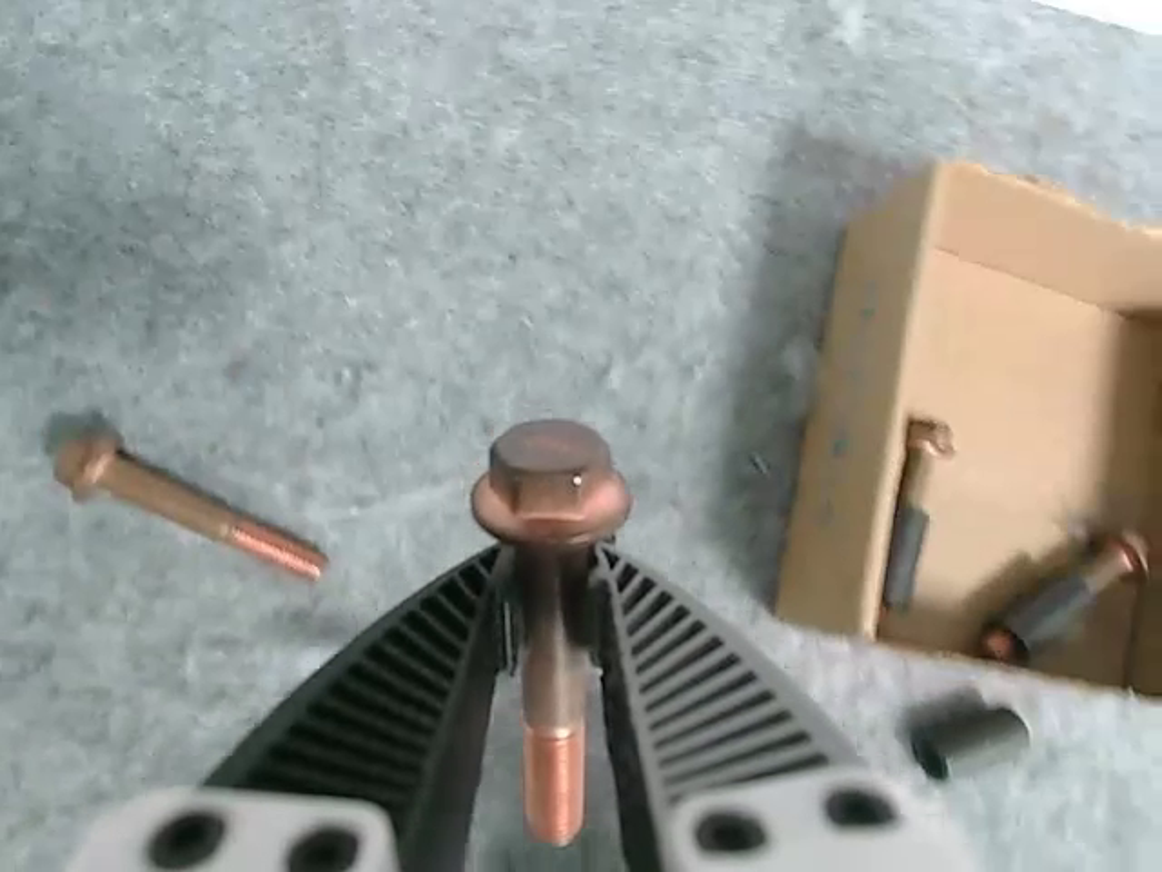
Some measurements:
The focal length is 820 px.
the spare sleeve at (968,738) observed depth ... 27 centimetres
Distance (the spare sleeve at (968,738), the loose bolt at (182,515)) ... 26 centimetres
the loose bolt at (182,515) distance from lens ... 23 centimetres
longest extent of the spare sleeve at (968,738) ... 4 centimetres
